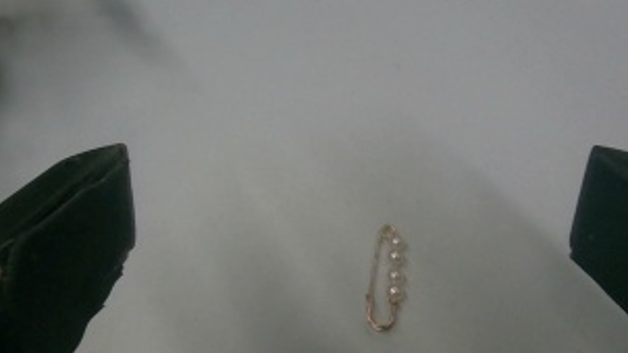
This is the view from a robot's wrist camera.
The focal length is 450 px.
I need the width of the pin. Answer in mm. 13
What is the longest dimension of the pin, in mm? 38
